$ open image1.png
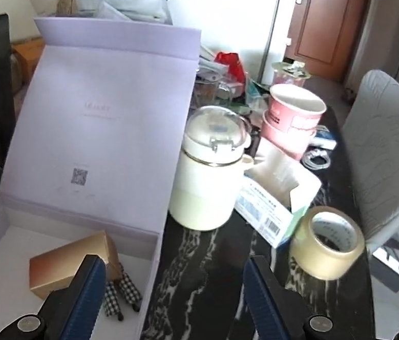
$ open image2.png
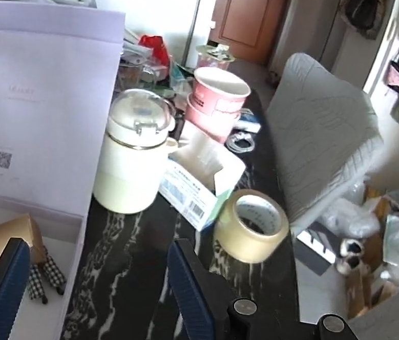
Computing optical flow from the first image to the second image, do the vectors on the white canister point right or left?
left
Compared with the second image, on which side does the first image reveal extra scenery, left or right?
left
